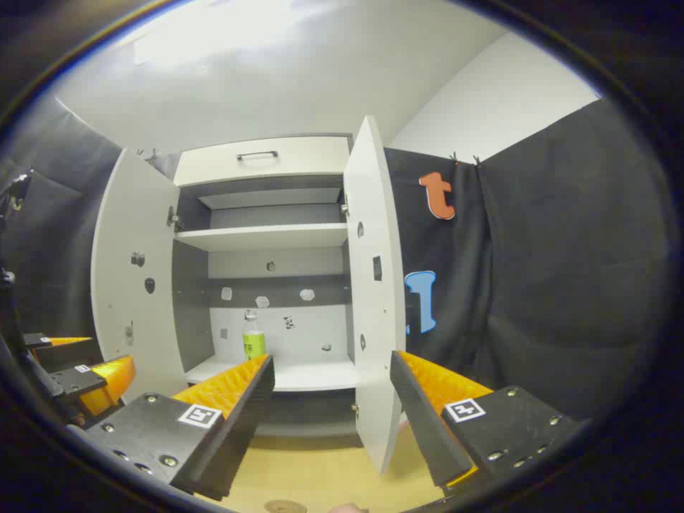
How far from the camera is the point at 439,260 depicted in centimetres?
94.9

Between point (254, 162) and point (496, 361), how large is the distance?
4.499 feet

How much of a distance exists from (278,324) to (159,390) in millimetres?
461

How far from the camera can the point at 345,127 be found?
6.607ft

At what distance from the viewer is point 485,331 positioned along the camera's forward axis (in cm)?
94.7

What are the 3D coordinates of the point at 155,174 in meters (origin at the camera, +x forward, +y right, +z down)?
(0.352, -0.411, -0.213)

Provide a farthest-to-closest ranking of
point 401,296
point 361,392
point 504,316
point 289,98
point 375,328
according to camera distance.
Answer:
1. point 289,98
2. point 504,316
3. point 361,392
4. point 375,328
5. point 401,296

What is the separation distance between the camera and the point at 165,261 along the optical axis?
41.8 cm

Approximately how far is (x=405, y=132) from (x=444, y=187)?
1.409 metres

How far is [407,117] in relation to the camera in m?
1.857

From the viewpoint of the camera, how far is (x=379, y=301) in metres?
0.321

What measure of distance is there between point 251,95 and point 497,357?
2665 mm

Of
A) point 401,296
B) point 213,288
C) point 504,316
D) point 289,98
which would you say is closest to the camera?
point 401,296

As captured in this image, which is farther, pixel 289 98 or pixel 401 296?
pixel 289 98

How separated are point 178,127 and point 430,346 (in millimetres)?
2748

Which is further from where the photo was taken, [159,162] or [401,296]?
[159,162]

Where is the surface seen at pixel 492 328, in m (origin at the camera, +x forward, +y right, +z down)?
(0.917, 0.767, 0.399)

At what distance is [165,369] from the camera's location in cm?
33.1

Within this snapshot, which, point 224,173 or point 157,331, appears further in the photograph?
point 224,173

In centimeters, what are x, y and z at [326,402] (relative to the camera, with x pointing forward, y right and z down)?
(66.7, -4.6, 60.0)

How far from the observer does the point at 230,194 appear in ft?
1.973

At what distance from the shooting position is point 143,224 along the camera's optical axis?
32.8cm

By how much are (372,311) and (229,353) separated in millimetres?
603
